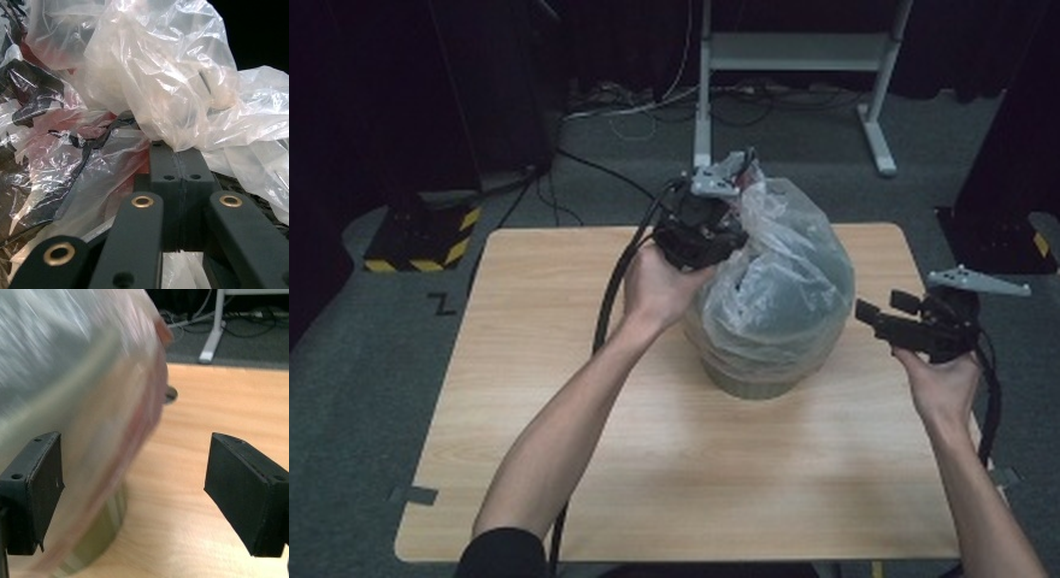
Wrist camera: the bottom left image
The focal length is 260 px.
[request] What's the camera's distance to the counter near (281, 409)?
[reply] Relative to the camera, the counter near (281, 409) sits at a depth of 359mm.
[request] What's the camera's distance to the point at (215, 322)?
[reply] Relative to the camera, the point at (215, 322) sits at a depth of 1667mm.
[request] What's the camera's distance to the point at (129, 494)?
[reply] Relative to the camera, the point at (129, 494) sits at a depth of 295mm.
